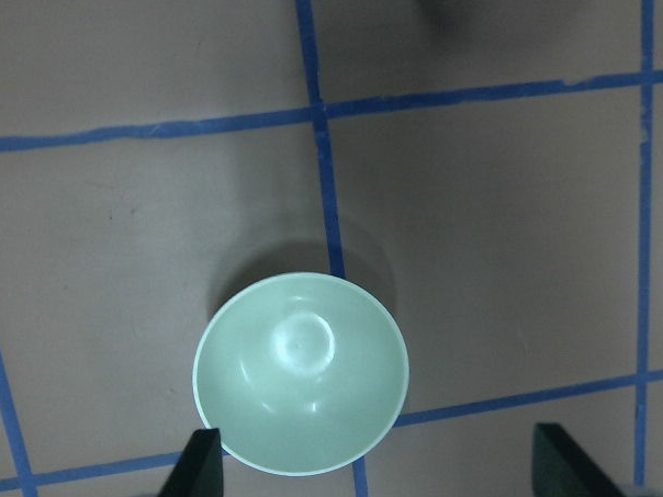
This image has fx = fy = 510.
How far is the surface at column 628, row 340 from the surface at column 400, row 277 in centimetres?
approx 20.0 centimeters
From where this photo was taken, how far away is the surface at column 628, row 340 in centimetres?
About 40.9 centimeters.
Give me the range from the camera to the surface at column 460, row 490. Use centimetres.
Close to 41.7 centimeters.
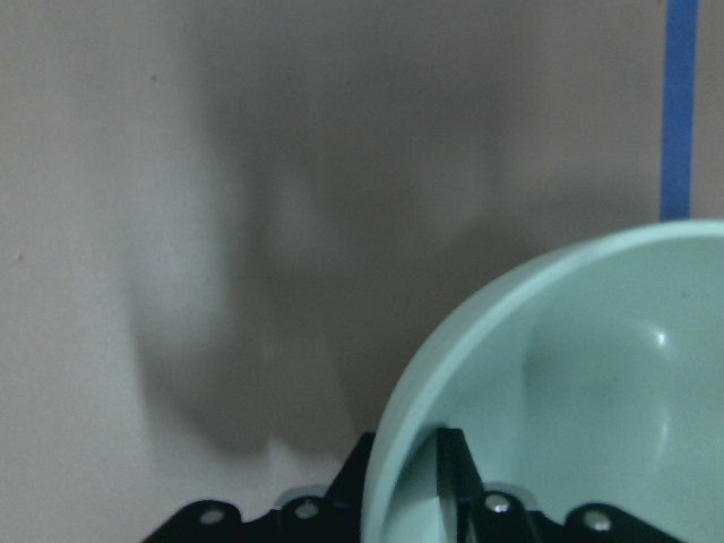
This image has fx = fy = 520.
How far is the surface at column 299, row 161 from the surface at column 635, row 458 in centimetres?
approx 13.1 centimeters
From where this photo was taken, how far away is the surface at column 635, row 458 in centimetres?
About 15.6 centimeters.
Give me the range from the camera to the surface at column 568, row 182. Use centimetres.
Close to 15.4 centimeters.
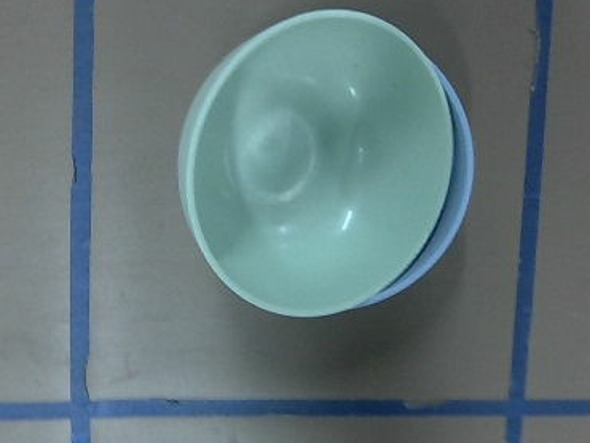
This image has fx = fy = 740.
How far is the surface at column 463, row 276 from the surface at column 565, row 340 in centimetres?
approx 7.1 centimeters
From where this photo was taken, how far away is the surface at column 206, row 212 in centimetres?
About 35.2 centimeters.
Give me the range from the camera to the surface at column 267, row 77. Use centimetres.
Close to 35.9 centimeters.
